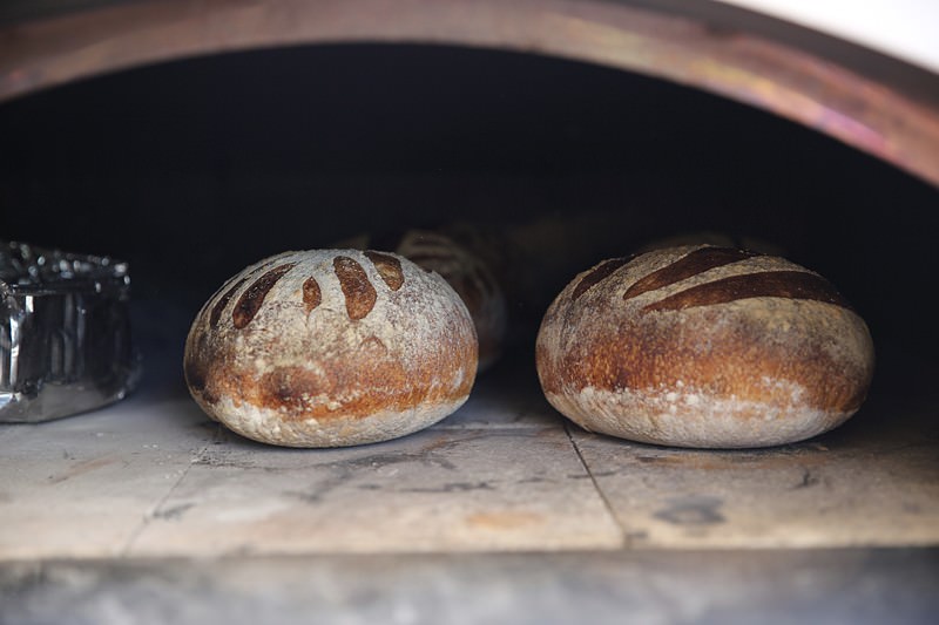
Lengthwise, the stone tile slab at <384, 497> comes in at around 28 cm.
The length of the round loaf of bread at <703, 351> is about 23 cm.
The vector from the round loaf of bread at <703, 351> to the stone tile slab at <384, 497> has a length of 24 cm.
